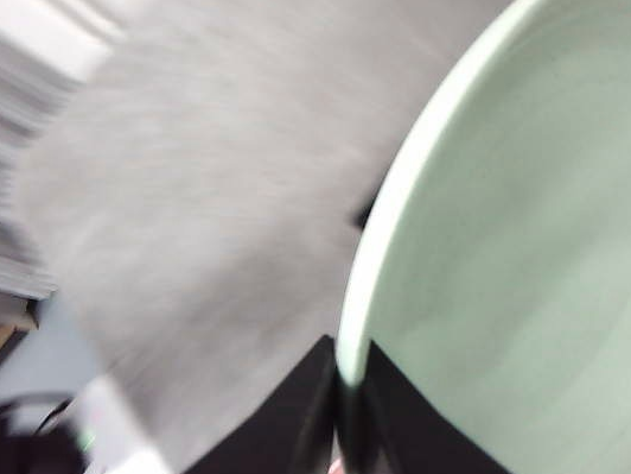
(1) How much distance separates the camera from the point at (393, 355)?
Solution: 129mm
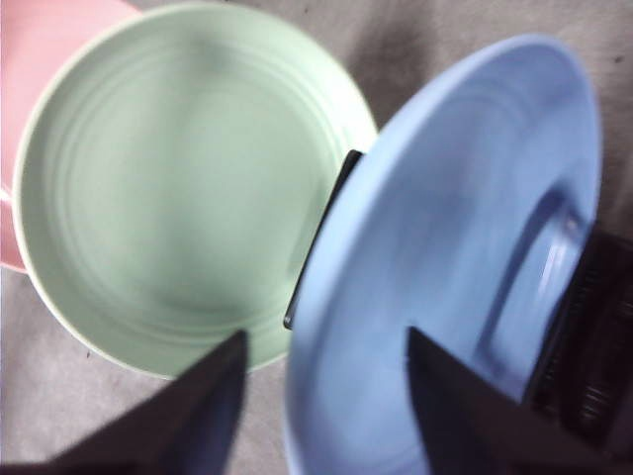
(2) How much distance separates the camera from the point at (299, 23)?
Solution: 359mm
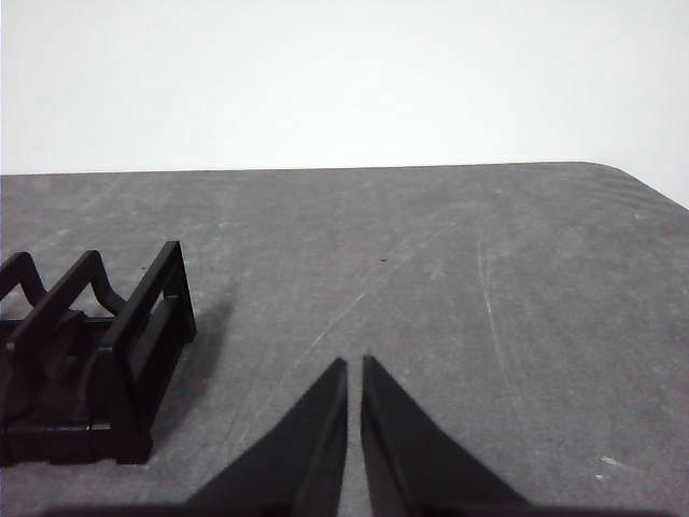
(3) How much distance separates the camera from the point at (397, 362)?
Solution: 338mm
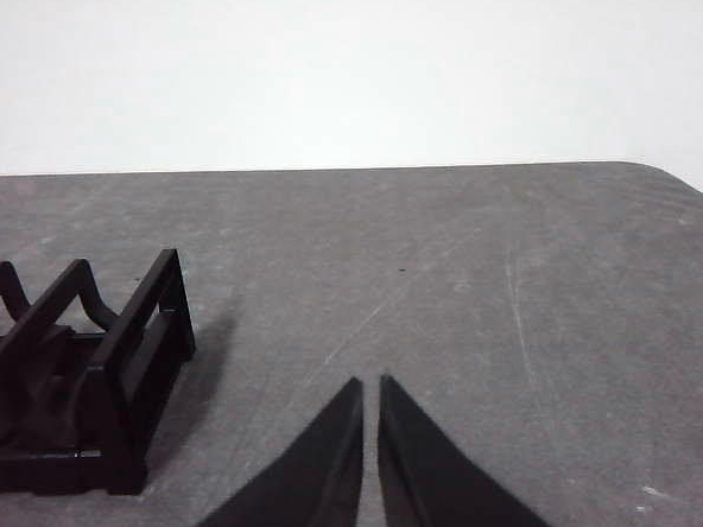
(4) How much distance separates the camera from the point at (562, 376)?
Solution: 339mm
